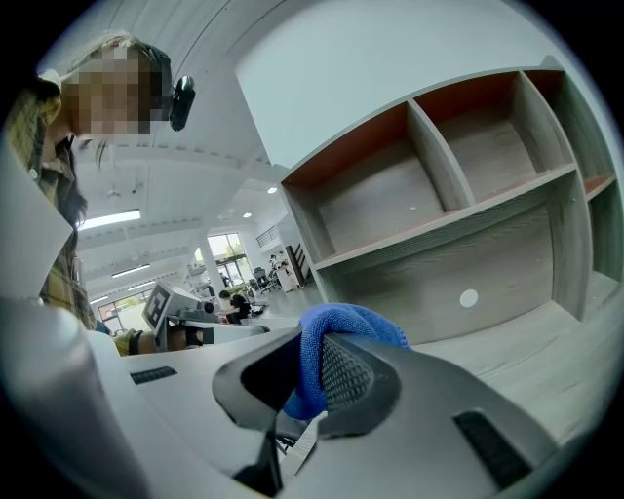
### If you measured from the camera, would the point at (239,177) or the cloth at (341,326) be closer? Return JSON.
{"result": "cloth at (341,326)"}

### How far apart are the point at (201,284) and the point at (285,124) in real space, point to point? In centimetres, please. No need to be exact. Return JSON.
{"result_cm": 405}

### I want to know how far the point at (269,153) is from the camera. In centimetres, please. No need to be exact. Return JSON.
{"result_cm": 49}

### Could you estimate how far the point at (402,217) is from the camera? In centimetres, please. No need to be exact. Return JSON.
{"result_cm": 32}

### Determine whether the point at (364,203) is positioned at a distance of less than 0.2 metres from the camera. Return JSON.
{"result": false}

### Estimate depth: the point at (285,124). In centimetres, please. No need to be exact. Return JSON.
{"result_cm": 43}

